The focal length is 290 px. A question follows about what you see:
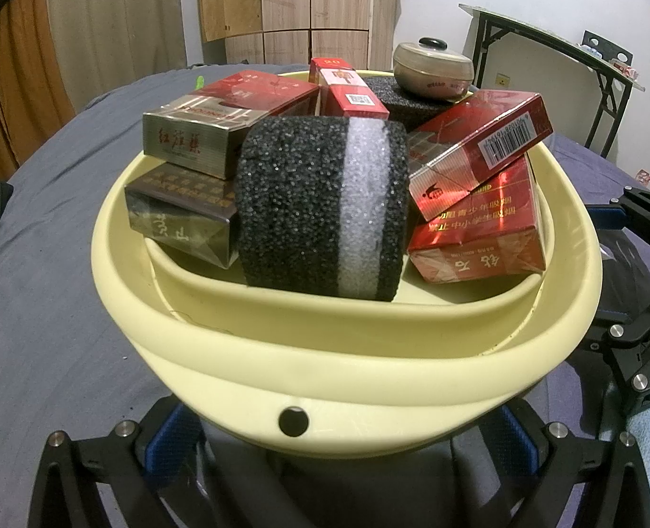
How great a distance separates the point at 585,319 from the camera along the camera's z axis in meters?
0.073

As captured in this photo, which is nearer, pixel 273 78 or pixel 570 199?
pixel 570 199

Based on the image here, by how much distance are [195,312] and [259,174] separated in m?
0.062

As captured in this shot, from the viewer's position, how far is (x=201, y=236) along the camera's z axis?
10.4cm

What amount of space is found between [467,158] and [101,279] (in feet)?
0.539

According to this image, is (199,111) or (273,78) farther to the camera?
(273,78)

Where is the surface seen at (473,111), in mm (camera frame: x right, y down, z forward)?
(74, -79, 118)

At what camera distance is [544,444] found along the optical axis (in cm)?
5.4

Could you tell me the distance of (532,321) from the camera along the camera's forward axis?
0.315 ft

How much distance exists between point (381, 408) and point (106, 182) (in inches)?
12.23

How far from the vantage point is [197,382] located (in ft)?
0.240

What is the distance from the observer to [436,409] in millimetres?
67

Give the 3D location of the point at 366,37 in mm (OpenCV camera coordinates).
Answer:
(210, -1316, 1271)

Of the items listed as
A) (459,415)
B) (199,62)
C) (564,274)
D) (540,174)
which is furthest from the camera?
(199,62)

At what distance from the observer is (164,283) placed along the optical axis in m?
0.112

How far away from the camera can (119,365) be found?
0.380 feet

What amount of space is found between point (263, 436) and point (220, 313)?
0.050m

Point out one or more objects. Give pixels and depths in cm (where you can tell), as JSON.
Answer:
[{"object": "folding table", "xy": [557, 42]}, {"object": "pale yellow basin", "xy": [344, 351]}, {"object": "small lidded pot", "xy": [432, 68], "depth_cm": 13.4}, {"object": "white band", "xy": [363, 208]}, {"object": "gold-brown box", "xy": [187, 137], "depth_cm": 11.2}]
